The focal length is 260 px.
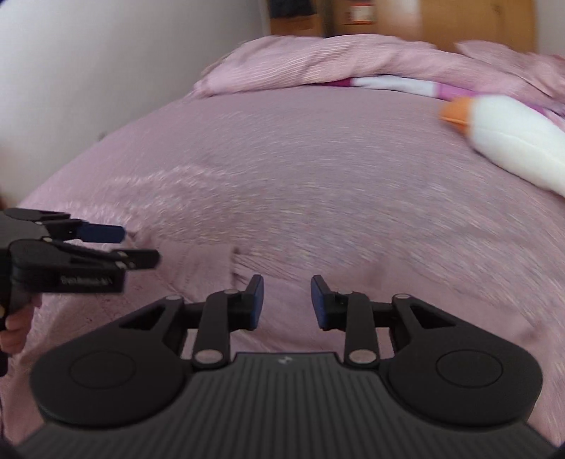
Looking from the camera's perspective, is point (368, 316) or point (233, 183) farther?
point (233, 183)

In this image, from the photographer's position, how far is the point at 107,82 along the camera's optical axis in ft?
4.323

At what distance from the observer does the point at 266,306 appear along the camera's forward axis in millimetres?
201

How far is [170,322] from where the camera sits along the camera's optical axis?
0.229 ft

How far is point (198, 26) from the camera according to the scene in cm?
184.8

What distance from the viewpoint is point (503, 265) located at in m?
0.187

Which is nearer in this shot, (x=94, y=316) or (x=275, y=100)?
(x=94, y=316)

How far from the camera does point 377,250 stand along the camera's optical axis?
234mm

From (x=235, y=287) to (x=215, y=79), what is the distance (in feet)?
2.745

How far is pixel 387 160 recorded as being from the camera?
1.198ft

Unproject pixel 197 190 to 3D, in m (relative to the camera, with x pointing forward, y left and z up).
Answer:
(0.350, 0.125, 0.041)

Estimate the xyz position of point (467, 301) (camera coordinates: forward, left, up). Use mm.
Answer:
(172, -149, -67)

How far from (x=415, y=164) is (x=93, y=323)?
441 mm

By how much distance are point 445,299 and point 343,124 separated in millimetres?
402

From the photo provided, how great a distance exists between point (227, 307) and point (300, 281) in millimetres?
138

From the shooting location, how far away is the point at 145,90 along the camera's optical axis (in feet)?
5.359

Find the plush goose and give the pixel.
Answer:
(512,141)

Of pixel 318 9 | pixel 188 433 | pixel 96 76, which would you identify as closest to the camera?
pixel 188 433
